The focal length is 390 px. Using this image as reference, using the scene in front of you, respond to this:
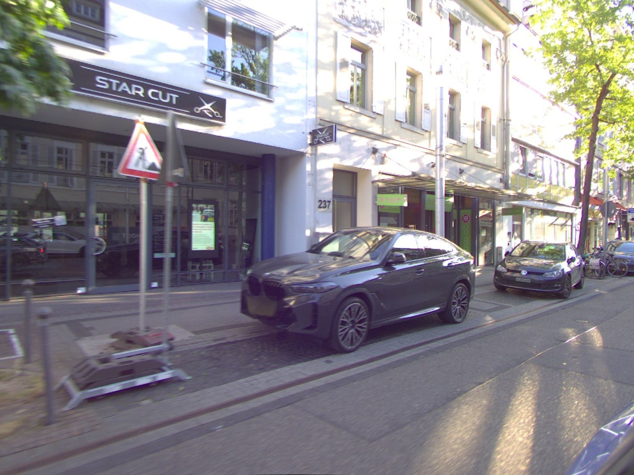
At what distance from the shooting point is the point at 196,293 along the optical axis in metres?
8.99

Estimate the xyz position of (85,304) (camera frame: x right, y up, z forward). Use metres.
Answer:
(-4.46, -1.24, 7.38)

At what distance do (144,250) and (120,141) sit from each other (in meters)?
2.53

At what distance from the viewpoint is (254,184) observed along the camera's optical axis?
1233cm

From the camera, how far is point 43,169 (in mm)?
7912

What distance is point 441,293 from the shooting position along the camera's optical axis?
22.7 feet

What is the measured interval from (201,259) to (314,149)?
434cm

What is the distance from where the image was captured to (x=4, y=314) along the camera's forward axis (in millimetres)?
6308

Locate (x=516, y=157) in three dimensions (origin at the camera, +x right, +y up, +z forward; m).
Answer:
(10.37, 4.02, 20.99)

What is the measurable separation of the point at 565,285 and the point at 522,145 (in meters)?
13.2

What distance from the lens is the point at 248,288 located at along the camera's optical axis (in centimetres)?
581

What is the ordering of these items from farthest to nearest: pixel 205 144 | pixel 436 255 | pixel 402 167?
pixel 402 167
pixel 205 144
pixel 436 255

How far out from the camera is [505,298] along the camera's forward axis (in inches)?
391

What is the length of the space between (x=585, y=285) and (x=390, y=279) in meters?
10.2

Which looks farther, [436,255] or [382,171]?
[382,171]

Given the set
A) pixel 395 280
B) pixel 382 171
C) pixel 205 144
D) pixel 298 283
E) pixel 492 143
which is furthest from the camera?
pixel 492 143

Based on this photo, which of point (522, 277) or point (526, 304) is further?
point (522, 277)

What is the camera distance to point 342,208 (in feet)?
46.0

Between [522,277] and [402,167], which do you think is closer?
[522,277]

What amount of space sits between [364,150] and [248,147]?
393 cm

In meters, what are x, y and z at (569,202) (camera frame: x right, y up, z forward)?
(16.08, 2.15, 25.98)

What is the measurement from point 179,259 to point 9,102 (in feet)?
30.5

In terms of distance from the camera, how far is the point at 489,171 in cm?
1866
